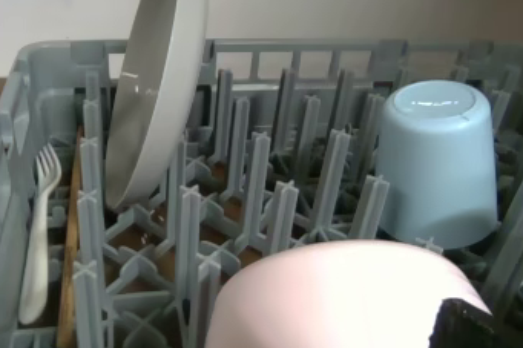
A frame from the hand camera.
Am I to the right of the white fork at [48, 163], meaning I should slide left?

Yes

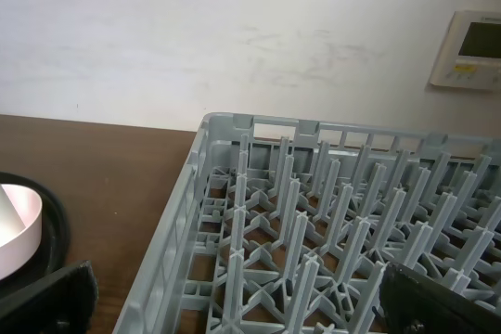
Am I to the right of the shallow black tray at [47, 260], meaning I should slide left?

Yes

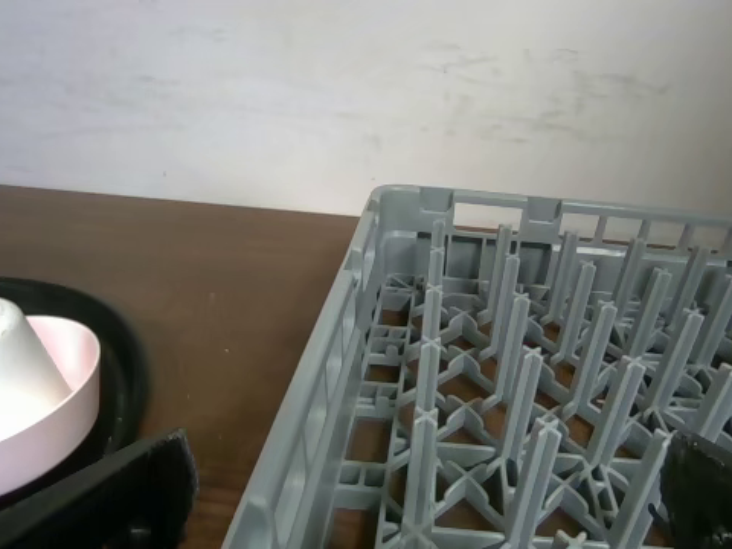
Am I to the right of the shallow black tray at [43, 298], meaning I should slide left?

Yes

